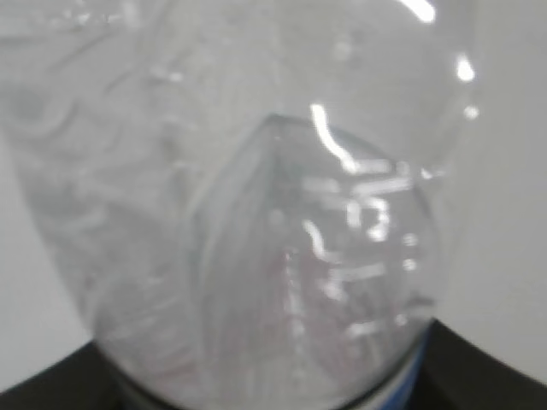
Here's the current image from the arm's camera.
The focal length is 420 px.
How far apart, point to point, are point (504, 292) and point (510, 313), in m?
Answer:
0.011 m
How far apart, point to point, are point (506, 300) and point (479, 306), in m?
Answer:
0.014 m
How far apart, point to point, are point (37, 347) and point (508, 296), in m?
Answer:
0.244 m
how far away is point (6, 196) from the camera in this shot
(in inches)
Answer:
8.7 in
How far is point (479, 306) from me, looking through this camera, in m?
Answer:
0.231 m
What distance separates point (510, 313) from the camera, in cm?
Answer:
22.5 cm
